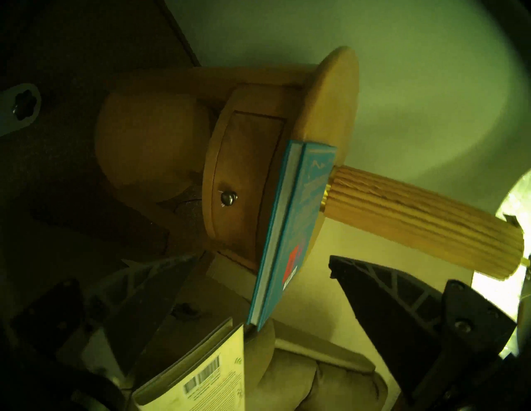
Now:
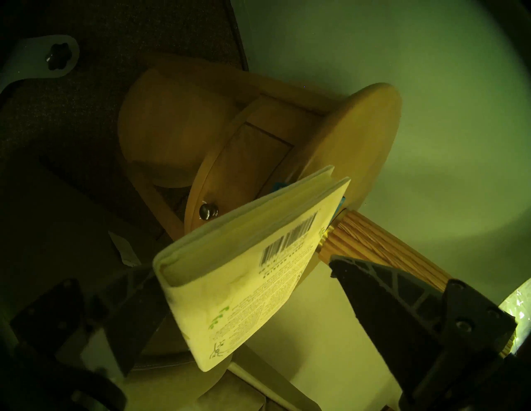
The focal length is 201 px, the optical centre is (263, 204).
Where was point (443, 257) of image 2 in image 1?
[431, 187]
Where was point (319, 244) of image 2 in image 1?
[322, 203]
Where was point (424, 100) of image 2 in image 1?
[375, 51]
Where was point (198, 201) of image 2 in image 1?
[213, 193]
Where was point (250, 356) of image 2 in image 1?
[287, 328]
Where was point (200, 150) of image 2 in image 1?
[180, 156]
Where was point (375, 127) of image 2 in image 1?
[344, 86]
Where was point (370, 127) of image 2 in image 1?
[341, 87]
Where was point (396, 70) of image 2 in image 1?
[343, 30]
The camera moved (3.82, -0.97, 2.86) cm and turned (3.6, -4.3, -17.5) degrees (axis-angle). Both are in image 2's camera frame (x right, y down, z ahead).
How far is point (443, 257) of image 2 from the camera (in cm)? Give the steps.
Same point in image 1: (431, 187)
Lens distortion: too large to triangulate
Estimated depth ≈ 66.8 cm
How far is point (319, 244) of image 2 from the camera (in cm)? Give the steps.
Same point in image 1: (322, 203)
Lens distortion: small
Without the rotation = (322, 203) rotated by (-3.6, 4.3, 17.5) degrees = (334, 236)
Parallax in x = 334 − 319 = 15 px
Pixels from centre = 334 − 263 = 71 px
Depth = (focal length × move right − pixels from centre × move ahead) ÷ parallax = (201 × 3.82 − 71 × 2.86) ÷ 15 = (767.82 − 203.06) ÷ 15 = 564.76 ÷ 15 = 37.7 cm
